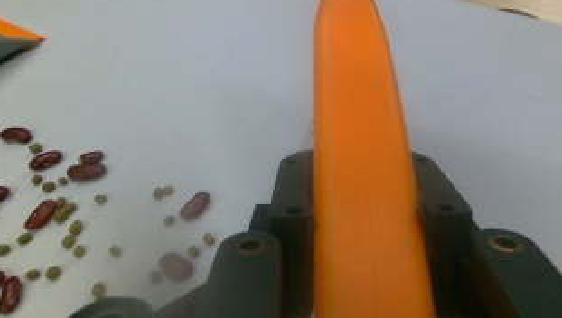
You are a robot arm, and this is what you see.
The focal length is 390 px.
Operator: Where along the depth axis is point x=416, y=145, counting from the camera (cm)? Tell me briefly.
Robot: Measured from the camera, point x=416, y=145 is 19.5 centimetres away.
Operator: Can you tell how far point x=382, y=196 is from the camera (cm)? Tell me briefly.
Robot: Measured from the camera, point x=382, y=196 is 7.3 centimetres away.
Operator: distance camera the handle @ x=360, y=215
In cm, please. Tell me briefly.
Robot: From the lens, the handle @ x=360, y=215 is about 7.4 centimetres away.
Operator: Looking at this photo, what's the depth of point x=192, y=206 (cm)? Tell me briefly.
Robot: The depth of point x=192, y=206 is 18.2 centimetres.
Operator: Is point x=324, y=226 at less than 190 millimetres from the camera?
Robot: yes
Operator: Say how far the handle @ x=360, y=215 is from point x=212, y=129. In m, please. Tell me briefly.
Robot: The handle @ x=360, y=215 and point x=212, y=129 sit about 0.152 metres from each other.
